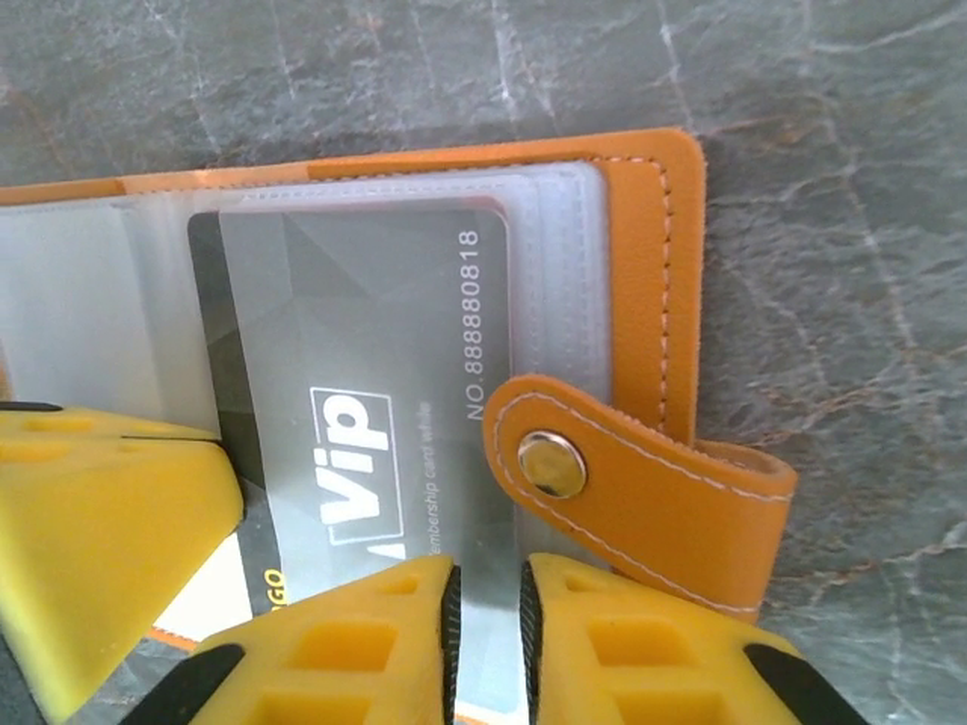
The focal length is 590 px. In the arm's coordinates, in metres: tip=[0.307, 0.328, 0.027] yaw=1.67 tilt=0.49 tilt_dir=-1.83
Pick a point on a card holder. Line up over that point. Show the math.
Card holder: at (653, 271)
Going straight down, the gripper lands at: (492, 579)
Offset right in the picture ≈ 0.021 m
Offset up in the picture ≈ 0.050 m
Picture right, in the arm's axes = (cos(yaw), sin(yaw)) = (cos(1.67), sin(1.67)) = (-0.099, 0.995)
Picture up, in the arm's axes = (-sin(yaw), cos(yaw)) = (-0.995, -0.099)
Move = offset right × picture right + offset up × picture up = 0.021 × (-0.099, 0.995) + 0.050 × (-0.995, -0.099) = (-0.052, 0.016) m
Goal = tip + move = (0.307, 0.328) + (-0.052, 0.016) = (0.255, 0.344) m
Length of the move = √((-0.052)² + 0.016²) = 0.054 m
Lined up before the move (within 0.02 m)? 0.054 ≥ 0.02, so no
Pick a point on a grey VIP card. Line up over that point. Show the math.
Grey VIP card: at (378, 317)
Going straight down, the gripper lands at: (492, 579)
Offset right in the picture ≈ -0.016 m
Offset up in the picture ≈ 0.041 m
Picture right, in the arm's axes = (cos(yaw), sin(yaw)) = (cos(1.67), sin(1.67)) = (-0.099, 0.995)
Picture up, in the arm's axes = (-sin(yaw), cos(yaw)) = (-0.995, -0.099)
Move = offset right × picture right + offset up × picture up = -0.016 × (-0.099, 0.995) + 0.041 × (-0.995, -0.099) = (-0.039, -0.020) m
Goal = tip + move = (0.307, 0.328) + (-0.039, -0.020) = (0.268, 0.308) m
Length of the move = √((-0.039)² + (-0.020)²) = 0.044 m
Lined up before the move (within 0.02 m)? 0.044 ≥ 0.02, so no
